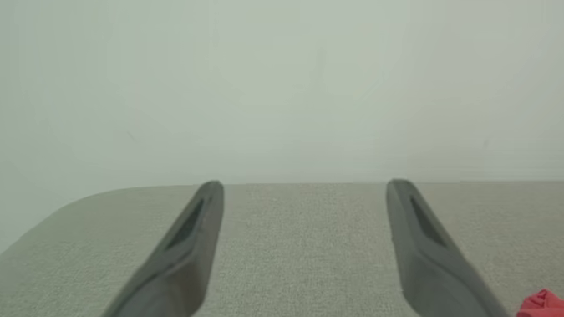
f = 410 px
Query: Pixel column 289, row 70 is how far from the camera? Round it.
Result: 0.65 meters.
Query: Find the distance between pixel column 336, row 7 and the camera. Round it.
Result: 0.61 meters.
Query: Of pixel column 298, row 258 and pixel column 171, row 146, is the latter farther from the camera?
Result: Yes.
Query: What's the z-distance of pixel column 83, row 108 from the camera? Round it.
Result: 0.70 meters.
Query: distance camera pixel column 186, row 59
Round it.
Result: 0.66 meters.
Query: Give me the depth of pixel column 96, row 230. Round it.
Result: 0.45 meters.
